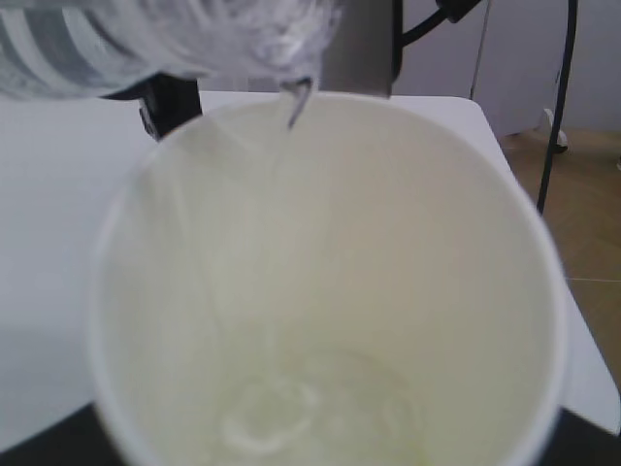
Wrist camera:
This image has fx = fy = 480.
Q1. Pick the farther one: pixel 584,408 or pixel 533,116.
A1. pixel 533,116

Q2. Of pixel 40,380 and pixel 518,144, is the latter farther from the camera?
A2. Yes

Q3. Where along the depth axis is pixel 50,252, counting from the camera (m)? Round it. Just the number.
A3. 0.3

Q4. What's the z-distance of pixel 579,181 from the camera (m)? Round it. Just the number.
A4. 1.7

